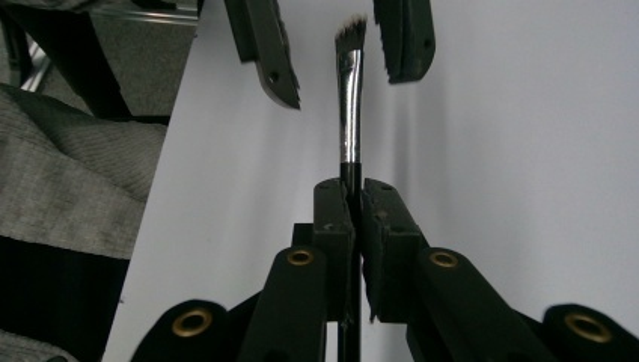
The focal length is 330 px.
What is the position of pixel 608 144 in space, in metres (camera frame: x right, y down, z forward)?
(0.208, -0.026, 0.234)

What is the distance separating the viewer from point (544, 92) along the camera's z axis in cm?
25.1

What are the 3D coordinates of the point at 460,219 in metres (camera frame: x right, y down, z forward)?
(0.092, 0.025, 0.212)

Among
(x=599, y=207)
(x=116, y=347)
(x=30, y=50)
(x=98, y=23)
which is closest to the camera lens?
(x=116, y=347)

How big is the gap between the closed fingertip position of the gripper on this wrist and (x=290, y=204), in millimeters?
106

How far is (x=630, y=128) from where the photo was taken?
0.24 meters

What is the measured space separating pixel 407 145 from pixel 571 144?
0.392ft

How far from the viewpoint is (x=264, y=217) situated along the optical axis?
0.692 feet

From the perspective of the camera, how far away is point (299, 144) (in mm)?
231

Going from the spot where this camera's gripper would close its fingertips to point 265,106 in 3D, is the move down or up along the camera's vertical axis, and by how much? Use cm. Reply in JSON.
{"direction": "up", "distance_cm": 6.2}

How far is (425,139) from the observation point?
0.767ft

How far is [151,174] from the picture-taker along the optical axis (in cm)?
33.2

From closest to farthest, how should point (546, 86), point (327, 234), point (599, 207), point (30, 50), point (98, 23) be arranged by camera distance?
point (327, 234), point (599, 207), point (546, 86), point (30, 50), point (98, 23)

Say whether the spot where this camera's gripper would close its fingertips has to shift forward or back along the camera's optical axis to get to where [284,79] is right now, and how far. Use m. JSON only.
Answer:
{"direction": "forward", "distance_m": 0.029}

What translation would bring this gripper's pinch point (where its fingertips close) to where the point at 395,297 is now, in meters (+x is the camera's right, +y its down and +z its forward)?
(0.008, 0.020, -0.039)

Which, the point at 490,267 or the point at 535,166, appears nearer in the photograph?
the point at 490,267

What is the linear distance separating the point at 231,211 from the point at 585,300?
0.22 meters

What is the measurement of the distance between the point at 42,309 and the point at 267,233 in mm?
185

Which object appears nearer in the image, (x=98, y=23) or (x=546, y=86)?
(x=546, y=86)

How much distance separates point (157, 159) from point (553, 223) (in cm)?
34.8

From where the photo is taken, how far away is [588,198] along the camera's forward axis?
21.8cm

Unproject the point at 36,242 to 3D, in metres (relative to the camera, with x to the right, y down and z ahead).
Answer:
(-0.214, 0.047, 0.247)

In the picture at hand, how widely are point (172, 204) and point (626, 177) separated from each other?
308mm

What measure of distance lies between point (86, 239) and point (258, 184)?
160mm

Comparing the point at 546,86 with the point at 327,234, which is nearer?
the point at 327,234

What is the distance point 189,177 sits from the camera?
0.726ft

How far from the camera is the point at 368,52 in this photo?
0.862ft
